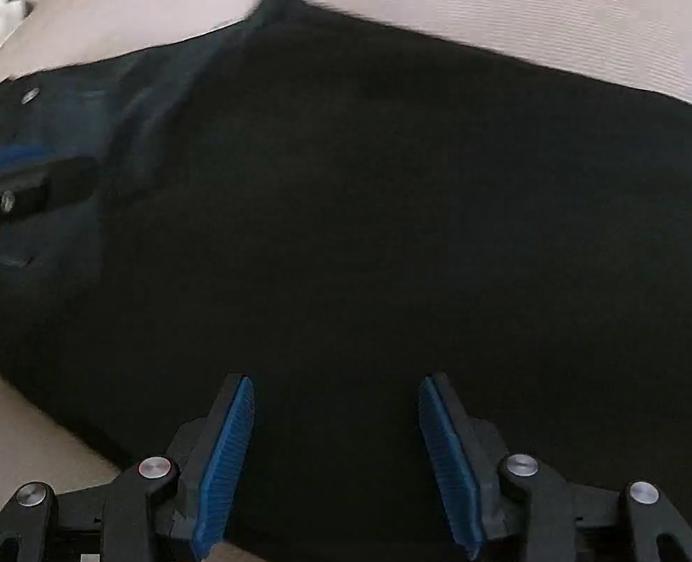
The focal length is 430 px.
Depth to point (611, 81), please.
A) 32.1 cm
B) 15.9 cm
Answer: B)
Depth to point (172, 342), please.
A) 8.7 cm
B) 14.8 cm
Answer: B)
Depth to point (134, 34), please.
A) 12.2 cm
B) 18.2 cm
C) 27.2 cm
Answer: C)
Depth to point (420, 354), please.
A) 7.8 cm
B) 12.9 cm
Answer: B)
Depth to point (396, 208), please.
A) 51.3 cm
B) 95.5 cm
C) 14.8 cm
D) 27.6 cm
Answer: C)
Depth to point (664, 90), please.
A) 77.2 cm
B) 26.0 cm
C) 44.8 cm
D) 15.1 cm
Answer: D)
